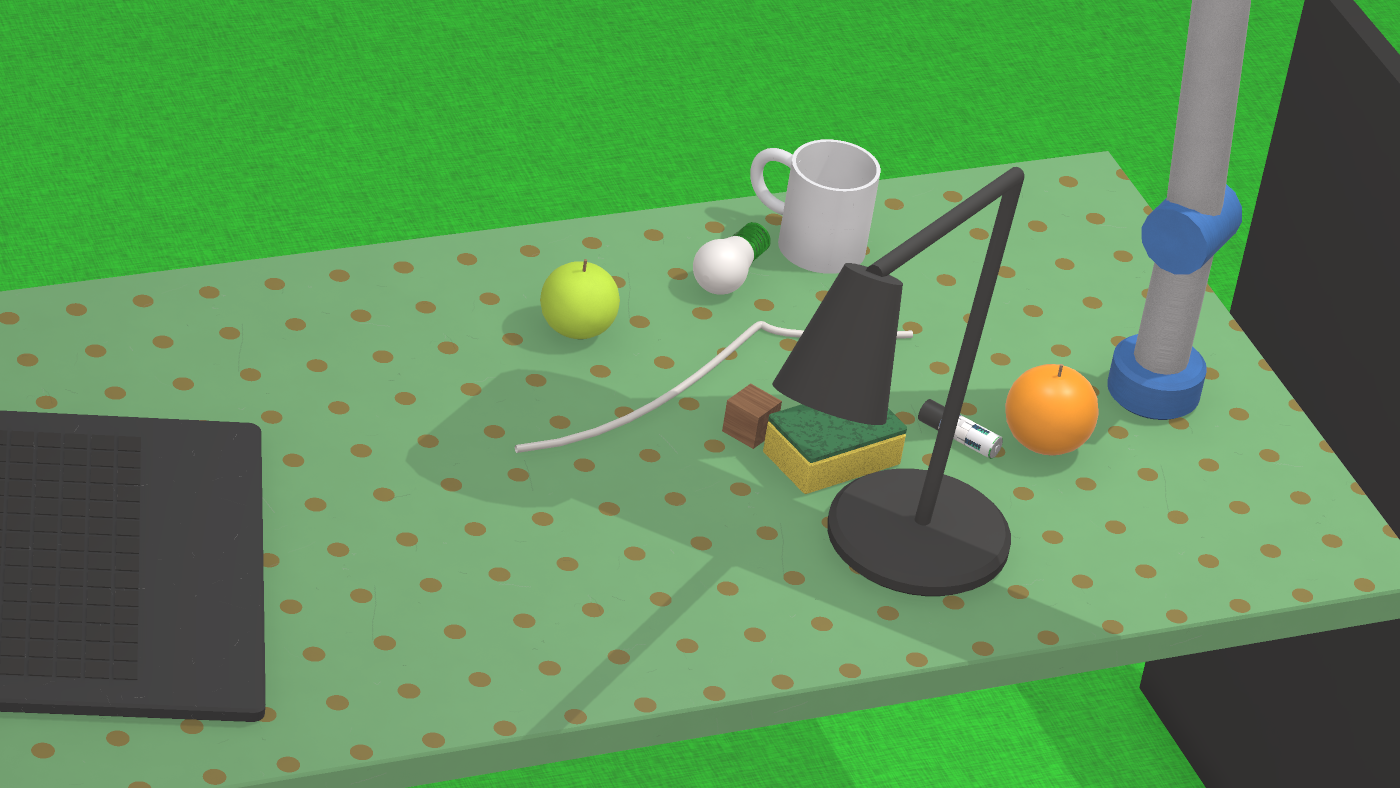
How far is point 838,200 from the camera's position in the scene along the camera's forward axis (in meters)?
3.742

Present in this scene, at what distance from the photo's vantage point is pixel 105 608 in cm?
334.3

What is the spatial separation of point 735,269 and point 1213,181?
0.383m

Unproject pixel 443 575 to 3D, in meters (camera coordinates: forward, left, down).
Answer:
(3.437, 0.181, 0.128)

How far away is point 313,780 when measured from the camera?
326.2cm

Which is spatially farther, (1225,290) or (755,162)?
(1225,290)

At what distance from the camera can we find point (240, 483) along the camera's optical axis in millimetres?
3471

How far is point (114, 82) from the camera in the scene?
16.299 ft

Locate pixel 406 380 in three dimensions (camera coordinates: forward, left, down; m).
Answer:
(3.610, 0.217, -0.010)

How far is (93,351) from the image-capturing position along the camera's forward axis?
11.777ft

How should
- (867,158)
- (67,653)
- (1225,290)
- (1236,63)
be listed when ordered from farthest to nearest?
(1225,290), (867,158), (1236,63), (67,653)

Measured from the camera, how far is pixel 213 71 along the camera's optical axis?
5.006m

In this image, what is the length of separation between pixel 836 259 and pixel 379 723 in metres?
0.660

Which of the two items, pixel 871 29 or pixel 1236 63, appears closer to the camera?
pixel 1236 63

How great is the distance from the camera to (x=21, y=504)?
3.420 metres

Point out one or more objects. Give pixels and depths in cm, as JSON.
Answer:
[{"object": "bulb", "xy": [729, 259], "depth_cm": 371.8}]

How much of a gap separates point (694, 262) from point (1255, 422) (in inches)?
17.49

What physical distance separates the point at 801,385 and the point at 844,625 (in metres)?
0.348
